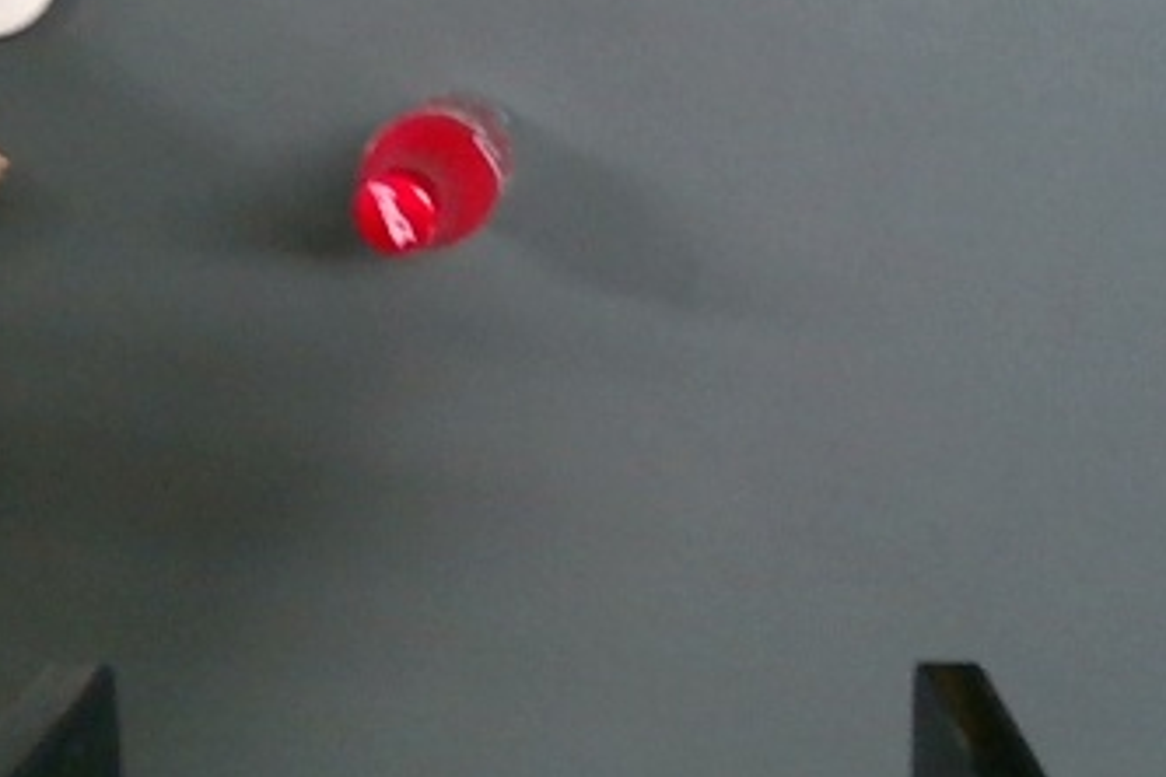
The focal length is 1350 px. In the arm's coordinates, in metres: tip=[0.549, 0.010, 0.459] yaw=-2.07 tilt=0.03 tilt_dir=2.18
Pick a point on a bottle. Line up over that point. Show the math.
Bottle: at (435, 169)
Where the gripper would land: (585, 181)
Error right in the image ≈ -0.048 m
Error up in the image ≈ 0.024 m
Image right, in the arm's axes = (cos(yaw), sin(yaw)) = (cos(-2.07), sin(-2.07)) = (-0.479, -0.878)
Image up, in the arm's axes = (-sin(yaw), cos(yaw)) = (0.878, -0.479)
Move = error right × image right + error up × image up = -0.048 × (-0.479, -0.878) + 0.024 × (0.878, -0.479) = (0.044, 0.031) m
Target = tip + move = (0.549, 0.010) + (0.044, 0.031) = (0.593, 0.041) m
Distance to move = √(0.044² + 0.031²) = 0.054 m
Lined up to begin with (within 0.02 m)? 0.054 ≥ 0.02, so no
